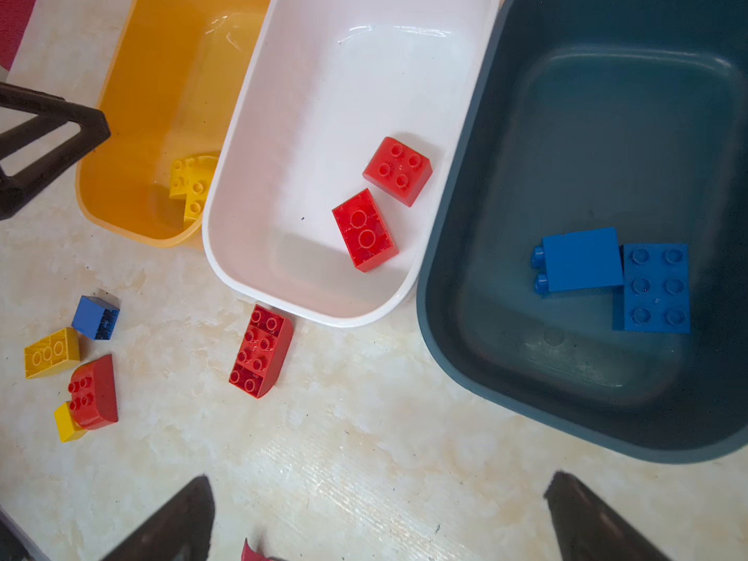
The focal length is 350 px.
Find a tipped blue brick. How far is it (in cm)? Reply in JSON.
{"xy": [581, 261], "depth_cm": 20.2}
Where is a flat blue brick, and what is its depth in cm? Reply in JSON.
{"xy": [654, 287], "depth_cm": 20.0}
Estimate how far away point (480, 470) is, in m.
0.24
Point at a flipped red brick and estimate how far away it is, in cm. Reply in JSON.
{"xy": [364, 231], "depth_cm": 25.9}
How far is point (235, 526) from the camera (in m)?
0.29
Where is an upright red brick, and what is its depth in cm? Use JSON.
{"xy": [398, 169], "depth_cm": 26.2}
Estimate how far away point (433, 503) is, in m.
0.24
